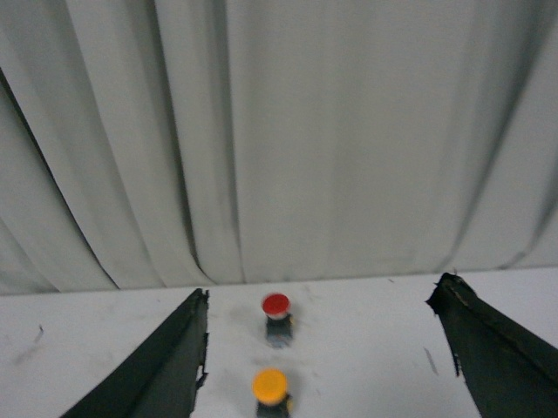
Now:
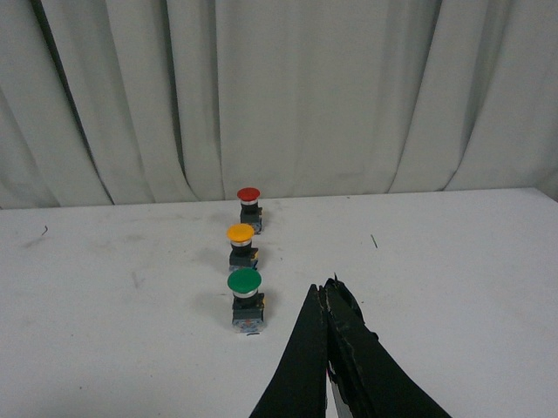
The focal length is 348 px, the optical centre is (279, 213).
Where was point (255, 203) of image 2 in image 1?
[284, 316]
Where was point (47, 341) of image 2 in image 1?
out of view
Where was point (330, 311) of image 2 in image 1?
on the gripper
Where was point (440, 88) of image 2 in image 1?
[519, 169]
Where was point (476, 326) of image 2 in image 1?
out of view
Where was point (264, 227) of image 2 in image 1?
[295, 334]
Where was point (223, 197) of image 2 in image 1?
[243, 280]
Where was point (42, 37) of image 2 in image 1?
[18, 126]
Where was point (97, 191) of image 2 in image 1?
[98, 278]
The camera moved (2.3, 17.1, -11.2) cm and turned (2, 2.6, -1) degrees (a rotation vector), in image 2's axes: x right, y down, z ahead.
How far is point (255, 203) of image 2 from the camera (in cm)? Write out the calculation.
In image 1: (284, 316)
Lens distortion: small
Corrected for the turn = (284, 316) rotated by (-2, -2.6, 1) degrees = (266, 329)
Disparity in y = 329 - 203 = 126 px
Pixels from centre = 329 - 213 = 116 px
Depth = (focal length * move down - pixels from centre * move ahead) / disparity = (348 * 17.1 - 116 * (-11.2)) / 126 = (5950.8 - (-1299.2)) / 126 = 7250 / 126 = 57.5 cm
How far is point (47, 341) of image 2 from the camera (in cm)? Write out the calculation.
In image 1: out of view, so can't triangulate
Estimated depth ~ 41.7 cm
